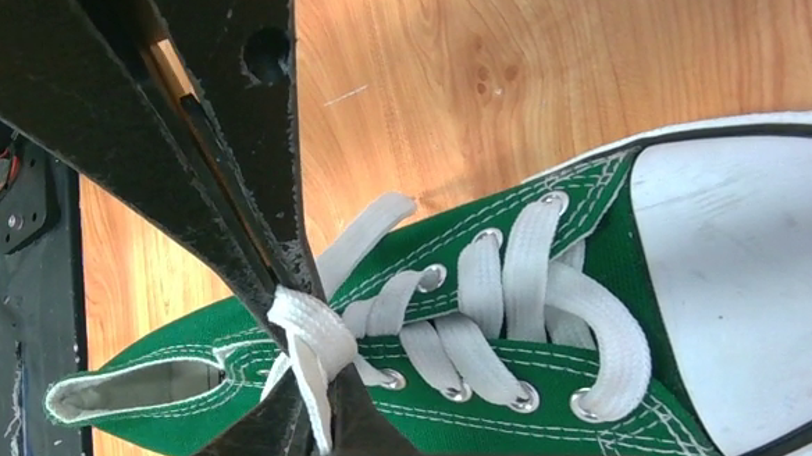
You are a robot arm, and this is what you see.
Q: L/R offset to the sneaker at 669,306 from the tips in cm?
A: right by 7.4 cm
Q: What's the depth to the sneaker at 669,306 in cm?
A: around 12.6 cm
